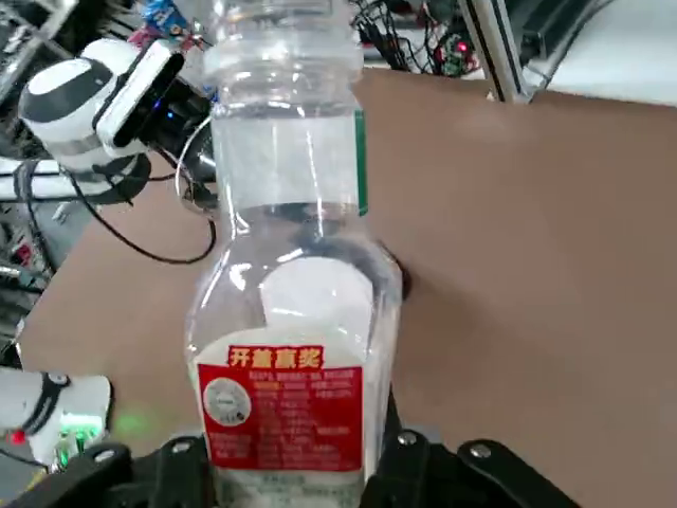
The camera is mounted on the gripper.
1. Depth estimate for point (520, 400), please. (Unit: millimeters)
approximately 500 millimeters
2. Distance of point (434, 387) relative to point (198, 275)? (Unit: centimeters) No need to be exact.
approximately 60 centimeters
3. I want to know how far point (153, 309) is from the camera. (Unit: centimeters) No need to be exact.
approximately 98 centimeters
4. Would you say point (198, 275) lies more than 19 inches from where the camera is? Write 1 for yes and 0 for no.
1
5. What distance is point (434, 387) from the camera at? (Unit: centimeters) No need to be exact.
approximately 56 centimeters
